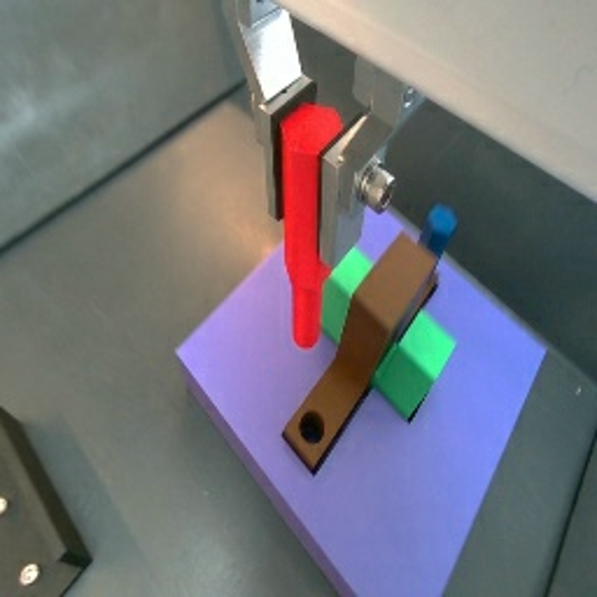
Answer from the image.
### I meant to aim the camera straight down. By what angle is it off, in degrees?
around 34 deg

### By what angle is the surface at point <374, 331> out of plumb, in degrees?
around 0 deg

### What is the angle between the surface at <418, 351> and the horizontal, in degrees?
around 2 deg

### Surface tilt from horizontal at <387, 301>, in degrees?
around 1 deg

